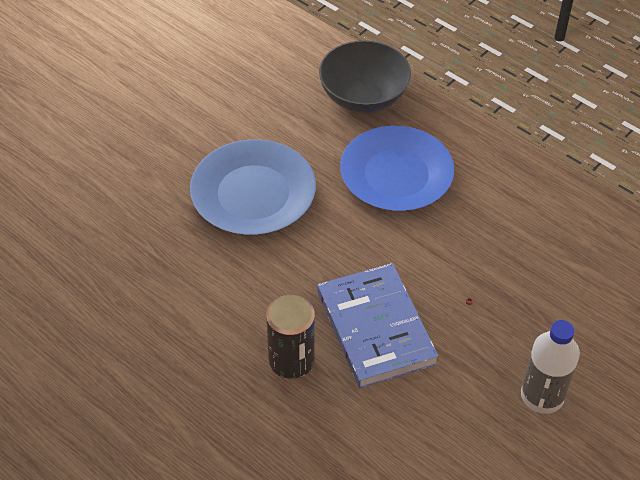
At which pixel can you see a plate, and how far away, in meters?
(252, 186), 1.842 meters

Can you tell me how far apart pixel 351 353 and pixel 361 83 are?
0.571 m

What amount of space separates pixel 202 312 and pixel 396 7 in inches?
68.54

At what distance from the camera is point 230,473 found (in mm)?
1531

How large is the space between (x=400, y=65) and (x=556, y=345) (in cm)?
67.3

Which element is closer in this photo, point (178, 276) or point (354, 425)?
point (354, 425)

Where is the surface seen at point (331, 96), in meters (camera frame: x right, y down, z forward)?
(0.019, -0.241, 1.909)

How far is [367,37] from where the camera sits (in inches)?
123.21

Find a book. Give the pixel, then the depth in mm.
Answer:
(376, 325), 1654 mm

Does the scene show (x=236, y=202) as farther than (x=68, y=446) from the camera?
Yes

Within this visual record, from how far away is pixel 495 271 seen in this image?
1.743 meters

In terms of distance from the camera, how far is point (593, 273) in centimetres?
174.1

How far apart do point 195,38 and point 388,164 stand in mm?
460

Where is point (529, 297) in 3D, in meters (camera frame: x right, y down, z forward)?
(0.316, 0.087, 1.713)

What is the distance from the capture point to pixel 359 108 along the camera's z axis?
6.225 ft

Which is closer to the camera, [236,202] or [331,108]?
[236,202]

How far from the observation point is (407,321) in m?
1.658

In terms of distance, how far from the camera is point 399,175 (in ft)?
6.096

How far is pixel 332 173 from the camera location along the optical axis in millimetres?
1866
